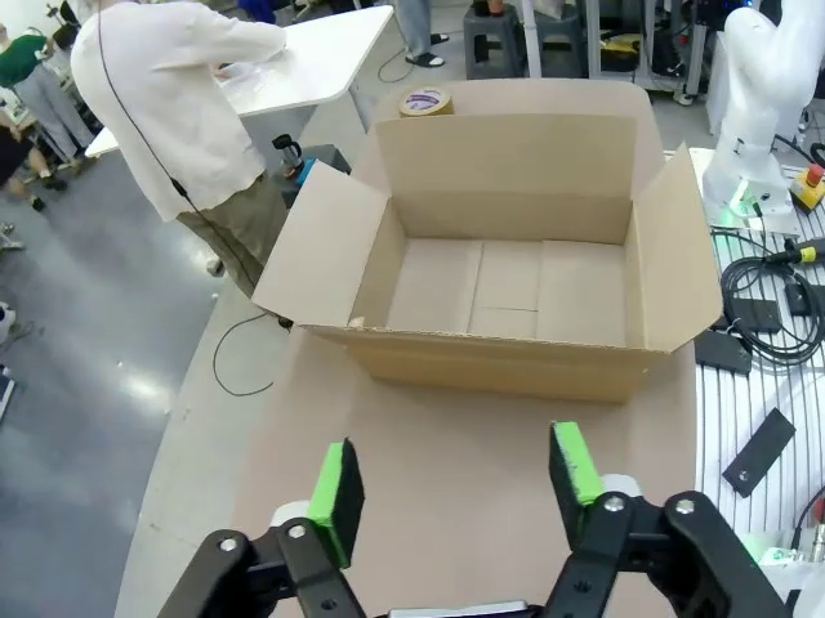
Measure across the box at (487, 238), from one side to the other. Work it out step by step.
Actual size ≈ 34.9 cm
Opposite edges: (487, 115), (487, 390)
Size in the image = 390 − 115 = 275 px
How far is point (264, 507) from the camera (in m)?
0.575
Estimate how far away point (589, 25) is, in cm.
172.9
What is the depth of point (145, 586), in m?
1.338
